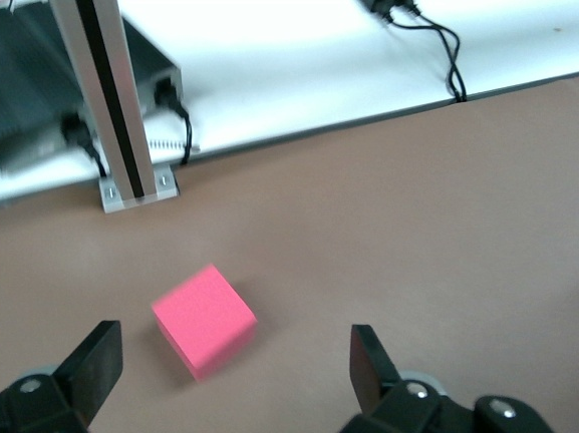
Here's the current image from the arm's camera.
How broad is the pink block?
6.4 cm
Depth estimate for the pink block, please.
30.5 cm
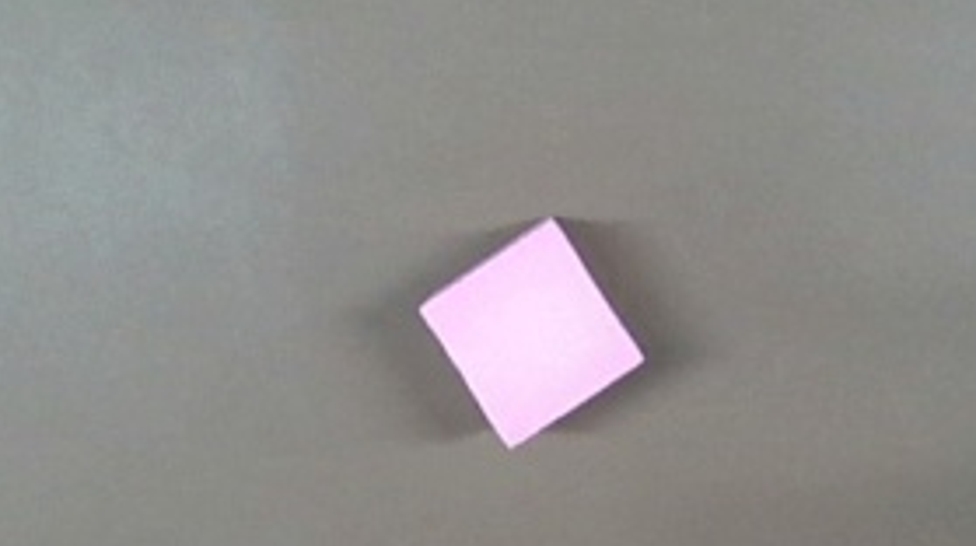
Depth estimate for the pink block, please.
49.4 cm
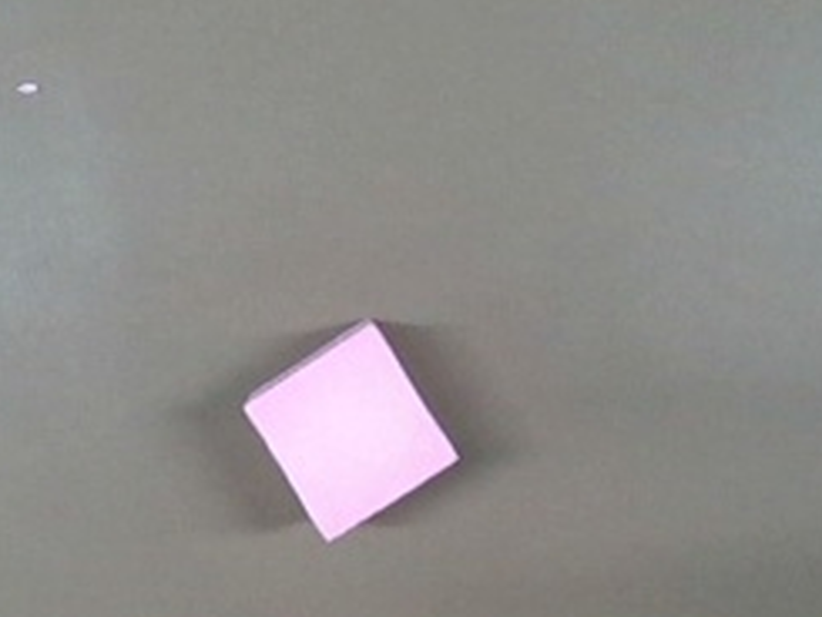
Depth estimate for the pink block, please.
49.6 cm
